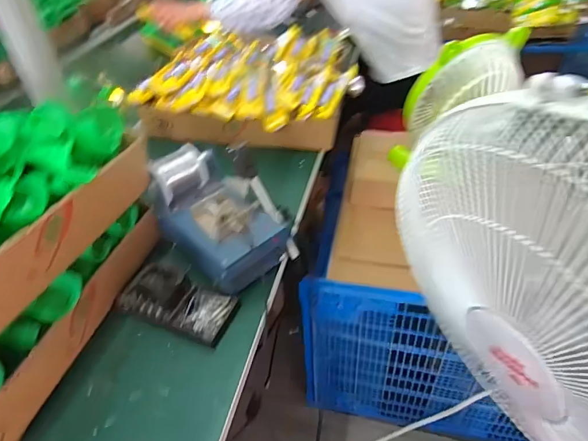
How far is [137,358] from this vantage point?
0.532m

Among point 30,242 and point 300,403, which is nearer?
point 30,242

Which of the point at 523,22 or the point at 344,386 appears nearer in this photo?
the point at 344,386

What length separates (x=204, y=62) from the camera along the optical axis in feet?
3.094

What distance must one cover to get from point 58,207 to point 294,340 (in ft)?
2.968

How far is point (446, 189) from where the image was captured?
431 mm

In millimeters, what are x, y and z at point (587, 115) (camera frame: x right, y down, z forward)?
(165, -59, 241)

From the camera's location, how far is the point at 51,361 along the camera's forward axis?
1.572 feet

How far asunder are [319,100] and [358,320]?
468 mm

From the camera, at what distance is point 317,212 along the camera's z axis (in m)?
1.349

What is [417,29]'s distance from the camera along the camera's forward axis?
51.17 inches

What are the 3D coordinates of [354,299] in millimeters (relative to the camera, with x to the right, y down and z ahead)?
(124, 163, 874)

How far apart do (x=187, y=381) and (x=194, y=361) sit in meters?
0.027

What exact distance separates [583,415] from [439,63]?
26.09 inches

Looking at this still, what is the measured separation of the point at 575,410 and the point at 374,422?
0.995 m

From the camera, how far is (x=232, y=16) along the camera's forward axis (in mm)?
1195

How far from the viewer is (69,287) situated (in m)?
0.496

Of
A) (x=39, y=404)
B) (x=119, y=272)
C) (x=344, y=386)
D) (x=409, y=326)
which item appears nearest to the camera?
(x=39, y=404)

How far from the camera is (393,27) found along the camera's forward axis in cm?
131.0

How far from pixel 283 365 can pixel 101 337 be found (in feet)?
2.433

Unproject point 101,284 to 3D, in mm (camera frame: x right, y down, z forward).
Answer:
(-247, 83, 545)

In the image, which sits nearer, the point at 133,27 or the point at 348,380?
the point at 348,380

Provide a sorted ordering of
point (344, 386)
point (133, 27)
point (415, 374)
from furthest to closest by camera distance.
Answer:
point (133, 27) → point (344, 386) → point (415, 374)
